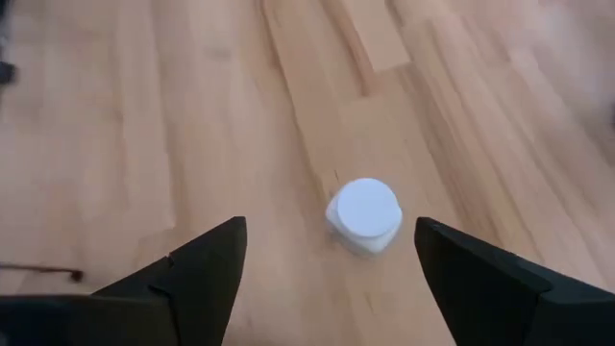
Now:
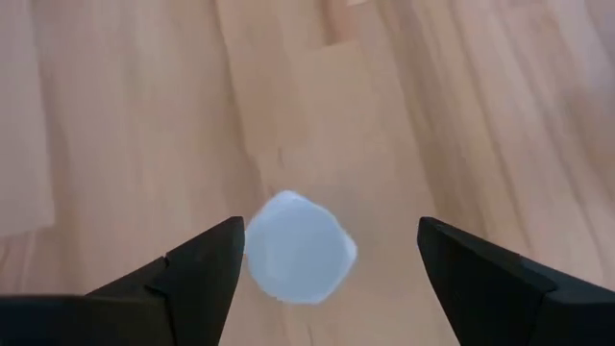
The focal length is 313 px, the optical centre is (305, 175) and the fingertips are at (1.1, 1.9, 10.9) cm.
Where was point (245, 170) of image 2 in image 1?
[310, 180]
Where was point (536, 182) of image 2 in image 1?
[529, 192]
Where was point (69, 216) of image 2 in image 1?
[186, 221]
